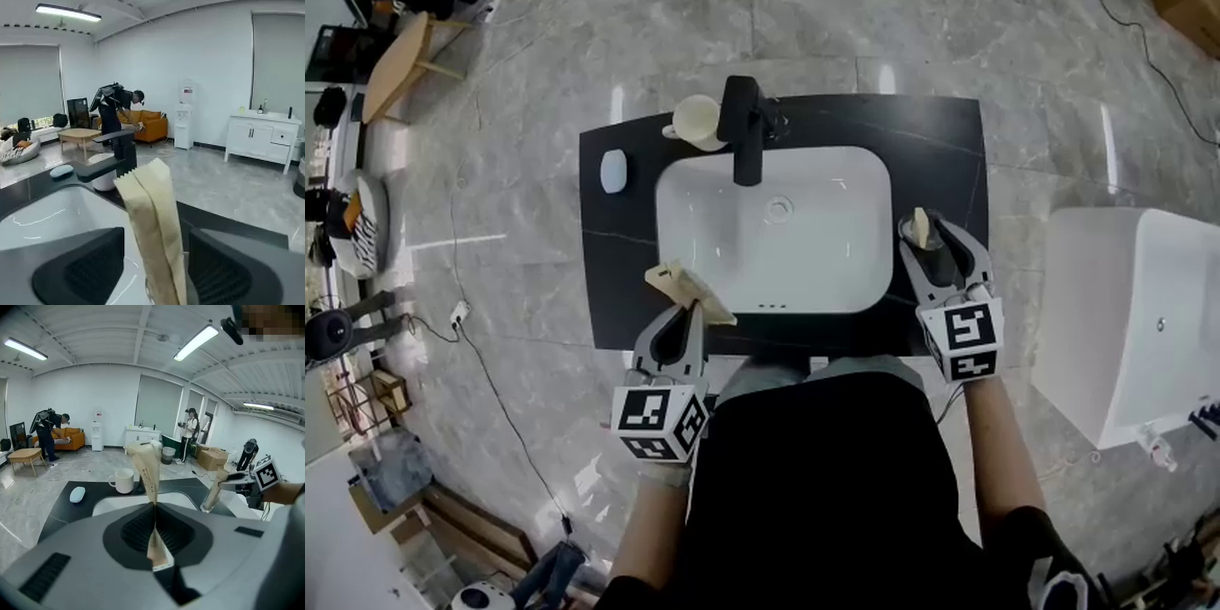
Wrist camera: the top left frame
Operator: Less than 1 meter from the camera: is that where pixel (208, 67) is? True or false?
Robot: False
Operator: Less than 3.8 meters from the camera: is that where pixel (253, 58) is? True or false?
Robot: True
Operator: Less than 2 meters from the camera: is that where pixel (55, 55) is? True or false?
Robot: False
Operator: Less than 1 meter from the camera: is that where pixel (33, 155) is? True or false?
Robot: False
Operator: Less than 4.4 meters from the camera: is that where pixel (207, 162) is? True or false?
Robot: True
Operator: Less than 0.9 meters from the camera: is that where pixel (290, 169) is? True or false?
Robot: False
